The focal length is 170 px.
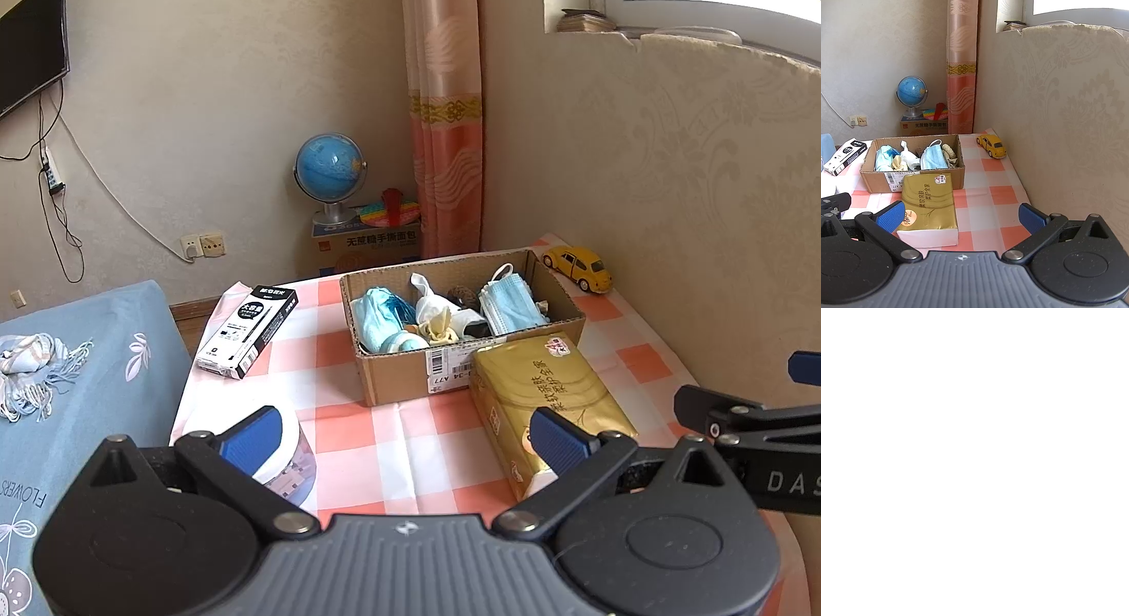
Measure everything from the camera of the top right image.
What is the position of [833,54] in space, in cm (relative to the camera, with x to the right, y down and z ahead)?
(-106.9, -80.2, 87.1)

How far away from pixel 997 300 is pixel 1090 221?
0.068 meters

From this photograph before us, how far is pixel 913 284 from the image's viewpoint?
0.040 meters

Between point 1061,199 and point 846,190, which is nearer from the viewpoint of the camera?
point 1061,199

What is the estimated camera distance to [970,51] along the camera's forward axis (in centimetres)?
79.5

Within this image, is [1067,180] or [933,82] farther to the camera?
[933,82]

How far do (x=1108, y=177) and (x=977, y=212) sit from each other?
9.96 inches

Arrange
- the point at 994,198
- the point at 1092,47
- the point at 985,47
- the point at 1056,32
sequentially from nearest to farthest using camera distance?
1. the point at 1092,47
2. the point at 1056,32
3. the point at 994,198
4. the point at 985,47

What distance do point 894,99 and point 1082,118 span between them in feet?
4.347

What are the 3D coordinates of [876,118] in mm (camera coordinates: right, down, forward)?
(-799, -302, 1271)

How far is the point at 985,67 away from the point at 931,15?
27.71 inches

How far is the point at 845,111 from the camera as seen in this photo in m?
1.164

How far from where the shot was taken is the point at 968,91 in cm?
91.4

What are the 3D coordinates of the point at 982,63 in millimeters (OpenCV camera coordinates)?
(42, -430, 763)

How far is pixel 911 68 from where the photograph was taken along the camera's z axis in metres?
1.127

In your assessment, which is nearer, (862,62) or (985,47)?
(985,47)

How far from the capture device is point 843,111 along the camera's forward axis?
1160 mm

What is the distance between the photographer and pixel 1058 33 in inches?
9.06

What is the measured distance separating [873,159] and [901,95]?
2.623ft

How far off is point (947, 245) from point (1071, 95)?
1.044 ft

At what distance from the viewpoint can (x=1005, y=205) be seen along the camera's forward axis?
362 millimetres

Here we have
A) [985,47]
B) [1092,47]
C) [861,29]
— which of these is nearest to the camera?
[1092,47]

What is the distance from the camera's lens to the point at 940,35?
103.1 cm
